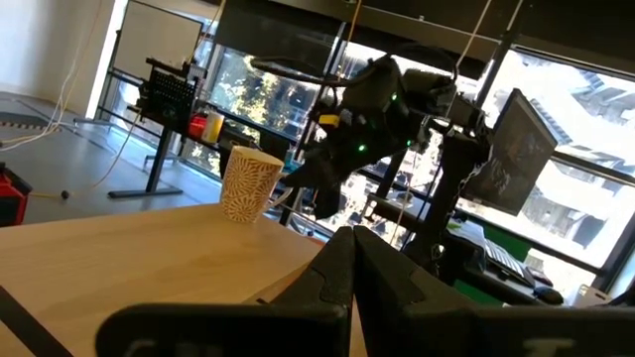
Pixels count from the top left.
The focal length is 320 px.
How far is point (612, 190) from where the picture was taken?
265.8cm.
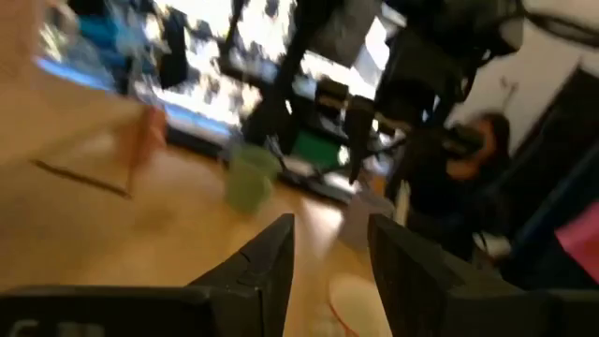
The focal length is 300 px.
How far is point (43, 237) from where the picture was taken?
34.8cm.
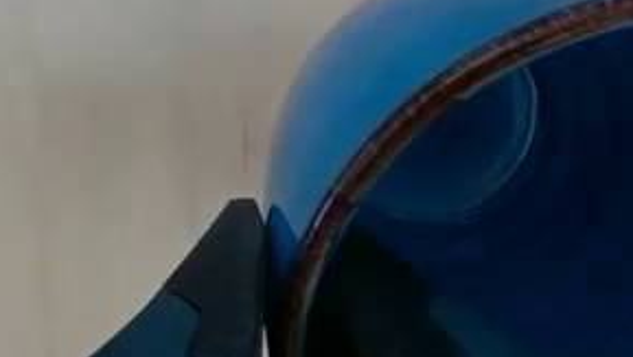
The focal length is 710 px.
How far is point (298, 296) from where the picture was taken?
7.9cm.
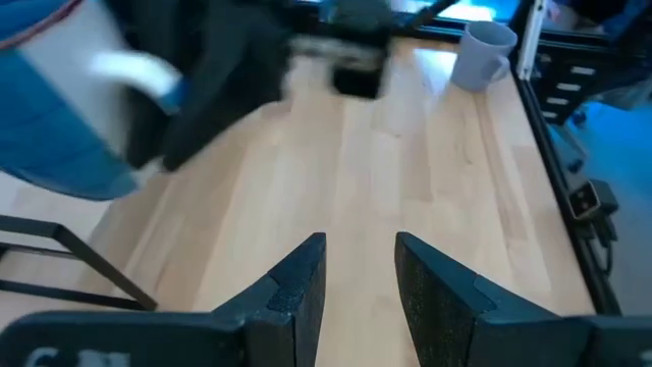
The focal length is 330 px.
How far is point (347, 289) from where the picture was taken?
39.5cm.
